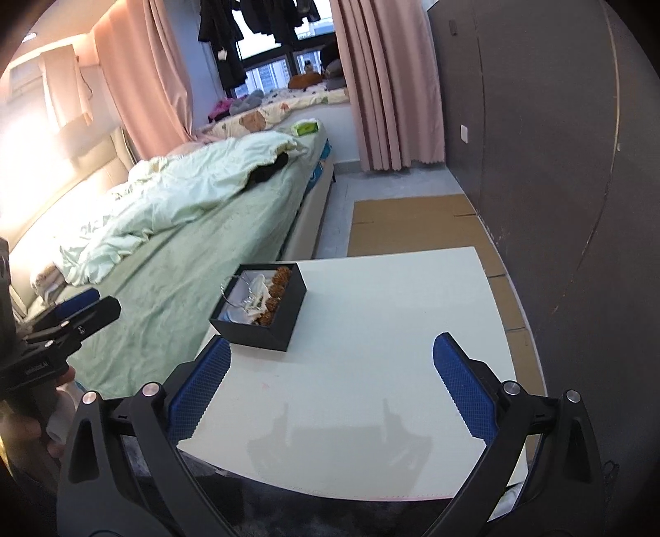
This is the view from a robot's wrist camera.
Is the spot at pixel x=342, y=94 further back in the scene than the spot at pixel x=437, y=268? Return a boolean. true
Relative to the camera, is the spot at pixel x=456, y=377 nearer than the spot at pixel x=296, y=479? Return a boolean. true
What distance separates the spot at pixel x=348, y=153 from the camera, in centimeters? 175.9 cm
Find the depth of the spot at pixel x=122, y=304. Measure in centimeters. 49.7 cm
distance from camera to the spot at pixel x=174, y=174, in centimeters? 111.5 cm
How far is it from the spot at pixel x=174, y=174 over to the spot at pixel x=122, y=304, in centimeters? 90.4 cm
